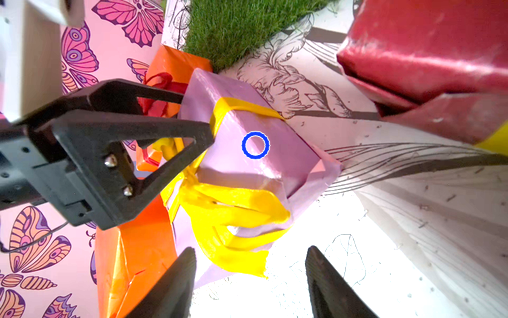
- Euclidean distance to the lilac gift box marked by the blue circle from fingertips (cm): 5.7
